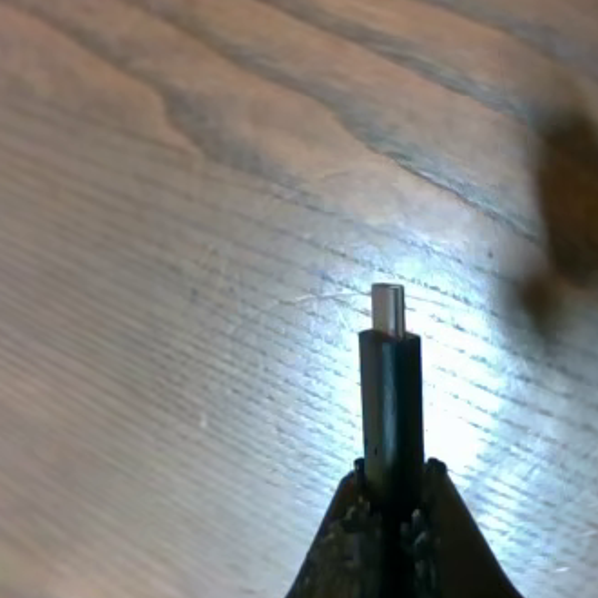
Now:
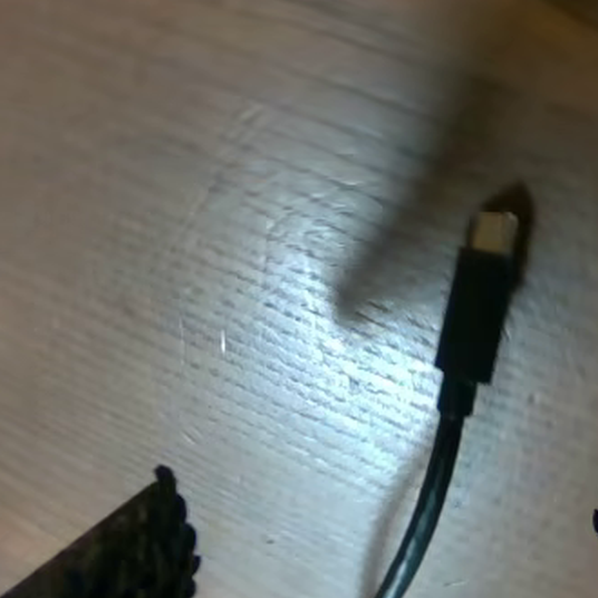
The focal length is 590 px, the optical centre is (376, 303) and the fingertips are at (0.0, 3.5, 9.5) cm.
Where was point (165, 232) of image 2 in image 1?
[159, 331]
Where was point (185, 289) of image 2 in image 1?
[175, 375]
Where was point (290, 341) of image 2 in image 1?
[252, 420]
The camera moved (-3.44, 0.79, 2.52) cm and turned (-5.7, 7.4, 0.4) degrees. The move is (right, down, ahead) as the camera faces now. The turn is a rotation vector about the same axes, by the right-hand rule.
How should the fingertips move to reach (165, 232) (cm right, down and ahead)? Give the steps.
Match in image 1: (159, 331)
Lens distortion: small
With the camera's turn undone = (159, 331) rotated by (5.7, -7.4, -0.4) degrees = (68, 274)
Disparity in x = 68 - 165 = -97 px
Pixels from centre = 68 - 376 = -308 px
Depth = (focal length · move right - pixels from centre · move ahead) / disparity = (590 · (-3.44) - (-308) · 2.52) / (-97) = (-2029.6 - (-776.16)) / (-97) = -1253.44 / (-97) = 12.9 cm
Right of the camera = (x - centre x) · depth / focal length = (165 - 376) · 12.9 / 590 = -4.6 cm
Down from the camera = (y - centre y) · depth / focal length = (232 - 303) · 12.9 / 590 = -1.6 cm
From the fingertips = (right, down, depth) - fingertips = (-4.6, -1.6, 12.9) - (0.0, 3.5, 9.5) = (-4.6, -5.1, 3.4) cm
Would the fingertips close on that exact spot? no
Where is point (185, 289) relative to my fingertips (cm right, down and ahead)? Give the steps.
Match in image 1: (175, 375)
Lens distortion: small
With the camera's turn undone = (175, 375) rotated by (5.7, -7.4, -0.4) degrees = (88, 320)
Disparity in x = 88 - 185 = -97 px
Pixels from centre = 88 - 376 = -288 px
Depth = (focal length · move right - pixels from centre · move ahead) / disparity = (590 · (-3.44) - (-288) · 2.52) / (-97) = (-2029.6 - (-725.76)) / (-97) = -1303.84 / (-97) = 13.4 cm
Right of the camera = (x - centre x) · depth / focal length = (185 - 376) · 13.4 / 590 = -4.3 cm
Down from the camera = (y - centre y) · depth / focal length = (289 - 303) · 13.4 / 590 = -0.3 cm
From the fingertips = (right, down, depth) - fingertips = (-4.3, -0.3, 13.4) - (0.0, 3.5, 9.5) = (-4.3, -3.8, 3.9) cm
Would the fingertips close on that exact spot? no
